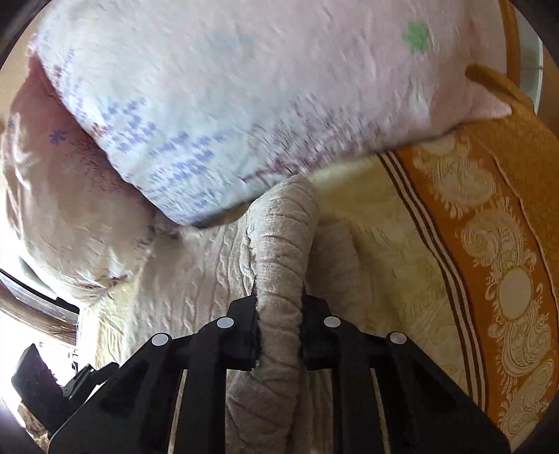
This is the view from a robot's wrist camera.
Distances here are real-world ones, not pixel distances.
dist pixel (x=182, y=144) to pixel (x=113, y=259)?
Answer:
23.3 cm.
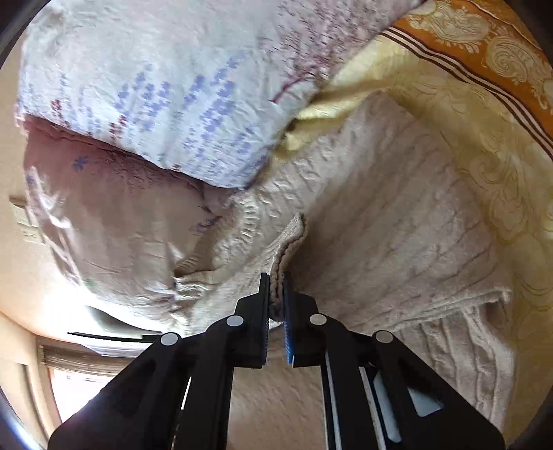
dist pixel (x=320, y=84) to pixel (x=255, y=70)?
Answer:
6.4 cm.
